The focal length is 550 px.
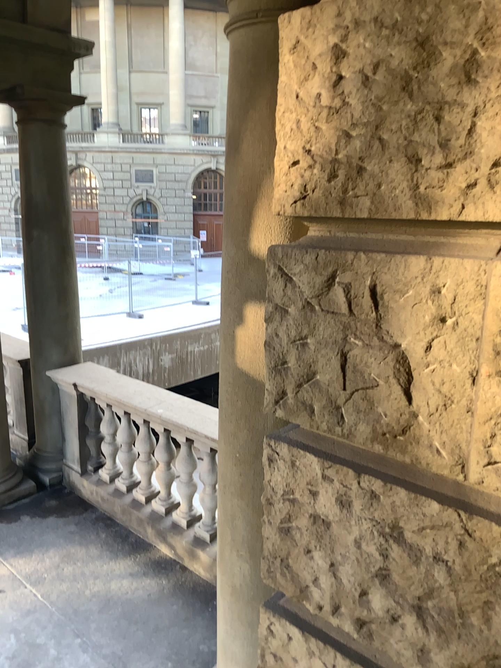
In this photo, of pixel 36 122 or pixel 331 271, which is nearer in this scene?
pixel 331 271

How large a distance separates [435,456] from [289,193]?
671 mm

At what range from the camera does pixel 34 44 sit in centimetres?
399

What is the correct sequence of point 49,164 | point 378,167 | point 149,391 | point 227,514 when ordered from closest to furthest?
point 378,167 → point 227,514 → point 149,391 → point 49,164

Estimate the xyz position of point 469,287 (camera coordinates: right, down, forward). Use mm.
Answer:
(414, -74, 1039)

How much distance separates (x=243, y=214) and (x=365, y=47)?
868mm

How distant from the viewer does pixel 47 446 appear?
15.9 ft

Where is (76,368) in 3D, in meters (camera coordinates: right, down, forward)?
(-1.41, 0.33, 4.48)

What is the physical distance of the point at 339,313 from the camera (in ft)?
4.12

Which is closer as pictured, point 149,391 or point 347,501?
point 347,501

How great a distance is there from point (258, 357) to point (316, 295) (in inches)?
27.5

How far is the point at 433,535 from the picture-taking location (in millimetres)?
1181

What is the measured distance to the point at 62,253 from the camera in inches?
176

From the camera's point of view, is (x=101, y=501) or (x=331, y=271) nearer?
(x=331, y=271)

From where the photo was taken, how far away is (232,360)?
2.04m

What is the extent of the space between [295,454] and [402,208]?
0.67 metres

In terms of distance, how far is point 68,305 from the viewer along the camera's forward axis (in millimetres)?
4547

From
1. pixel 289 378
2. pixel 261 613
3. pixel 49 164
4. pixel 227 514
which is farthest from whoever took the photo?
pixel 49 164

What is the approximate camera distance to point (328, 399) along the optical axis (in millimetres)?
1316

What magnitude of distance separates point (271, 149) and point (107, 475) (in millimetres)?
3250

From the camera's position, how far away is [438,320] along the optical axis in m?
1.10

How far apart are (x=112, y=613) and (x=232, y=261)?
2340 millimetres

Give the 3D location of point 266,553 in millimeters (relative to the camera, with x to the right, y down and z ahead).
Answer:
(47, 639, 1560)
